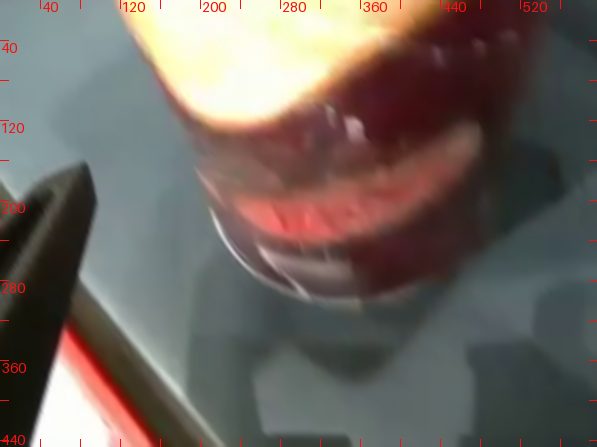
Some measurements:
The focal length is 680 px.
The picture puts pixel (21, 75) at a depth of 20cm.
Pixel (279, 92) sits 8cm from the camera.
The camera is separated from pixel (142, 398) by 15cm.
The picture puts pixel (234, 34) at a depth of 8cm.
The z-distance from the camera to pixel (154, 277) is 17cm.
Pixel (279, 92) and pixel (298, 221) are 3cm apart.
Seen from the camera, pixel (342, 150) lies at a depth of 9cm.
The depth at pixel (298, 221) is 11cm.
